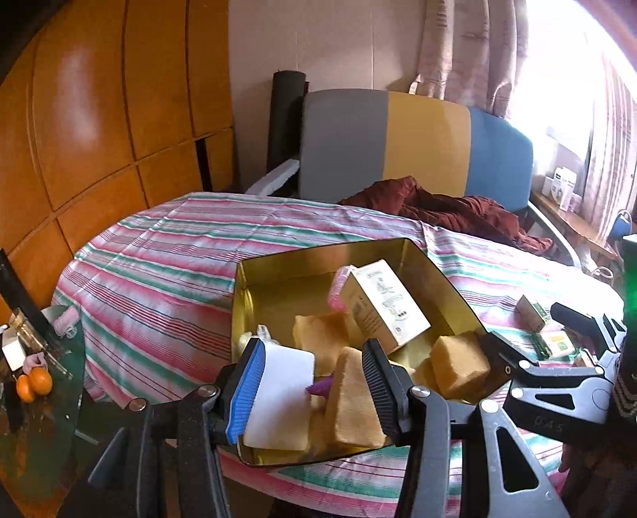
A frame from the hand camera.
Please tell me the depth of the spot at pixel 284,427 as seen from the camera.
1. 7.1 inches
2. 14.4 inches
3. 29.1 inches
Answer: 1.
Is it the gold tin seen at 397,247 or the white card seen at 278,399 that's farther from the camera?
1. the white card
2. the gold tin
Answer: 2.
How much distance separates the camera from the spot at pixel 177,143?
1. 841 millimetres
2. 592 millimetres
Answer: 1.
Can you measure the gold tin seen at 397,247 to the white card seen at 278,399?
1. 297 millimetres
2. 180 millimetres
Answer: 1.
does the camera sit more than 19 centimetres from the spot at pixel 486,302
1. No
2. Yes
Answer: 2.
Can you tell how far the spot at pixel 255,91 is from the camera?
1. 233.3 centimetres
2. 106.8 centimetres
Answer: 2.
